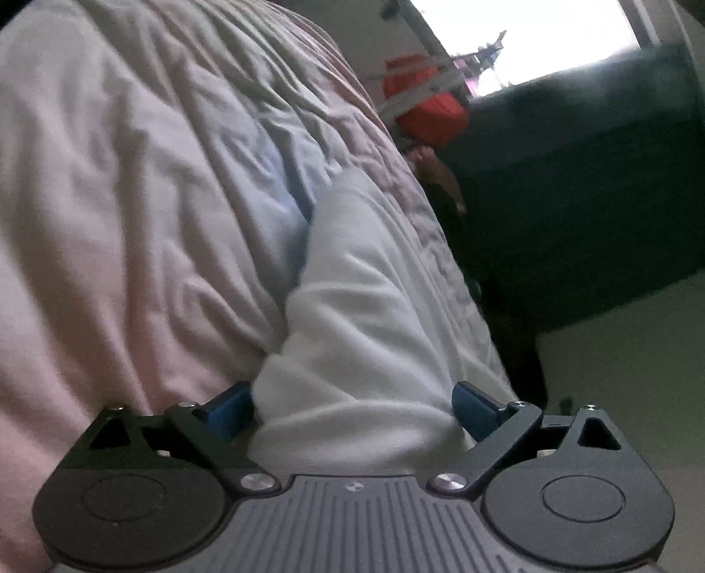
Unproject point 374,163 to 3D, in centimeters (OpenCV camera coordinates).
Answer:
(3.0, -22.1, 47.4)

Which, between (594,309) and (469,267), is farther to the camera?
(594,309)

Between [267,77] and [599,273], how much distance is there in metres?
2.001

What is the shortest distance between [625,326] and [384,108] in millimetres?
1814

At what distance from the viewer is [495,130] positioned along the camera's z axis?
4.334ft

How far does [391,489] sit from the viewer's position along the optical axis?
59mm

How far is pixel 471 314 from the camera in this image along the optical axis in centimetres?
80.8

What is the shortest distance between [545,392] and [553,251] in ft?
2.629

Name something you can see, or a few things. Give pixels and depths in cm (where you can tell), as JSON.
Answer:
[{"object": "white garment", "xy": [370, 309]}, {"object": "dark curtain", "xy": [573, 198], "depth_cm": 139.1}]

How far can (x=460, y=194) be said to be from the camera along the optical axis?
1518 mm

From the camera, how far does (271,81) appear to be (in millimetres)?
287

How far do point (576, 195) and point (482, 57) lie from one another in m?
0.965

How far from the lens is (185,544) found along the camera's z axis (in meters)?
0.039

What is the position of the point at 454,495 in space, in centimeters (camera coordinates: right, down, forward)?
(2.0, 3.8, 5.7)

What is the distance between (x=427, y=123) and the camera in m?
1.188

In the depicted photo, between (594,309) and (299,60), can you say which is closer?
(299,60)

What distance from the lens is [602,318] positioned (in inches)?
64.90

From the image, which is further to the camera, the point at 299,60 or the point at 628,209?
the point at 628,209
